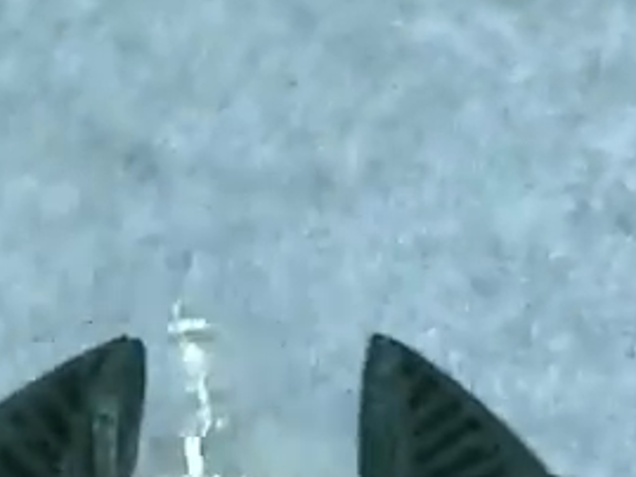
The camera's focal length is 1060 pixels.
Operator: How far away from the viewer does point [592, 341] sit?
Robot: 7.6 in.
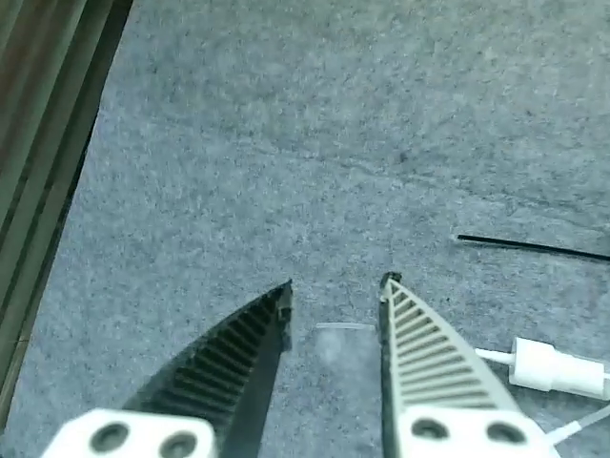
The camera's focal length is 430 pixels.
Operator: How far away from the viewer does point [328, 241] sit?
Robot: 10.5 in.
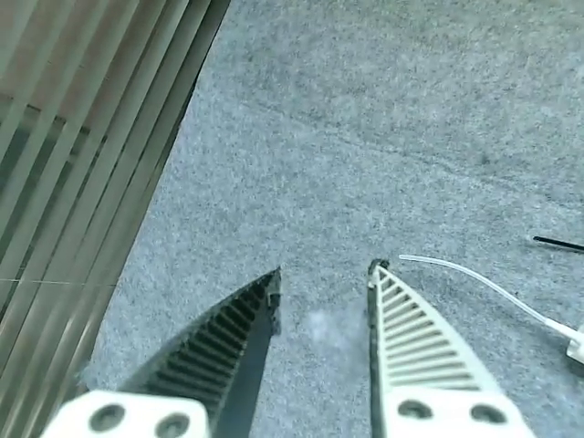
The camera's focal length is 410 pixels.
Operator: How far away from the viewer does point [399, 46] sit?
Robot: 11.9 in.
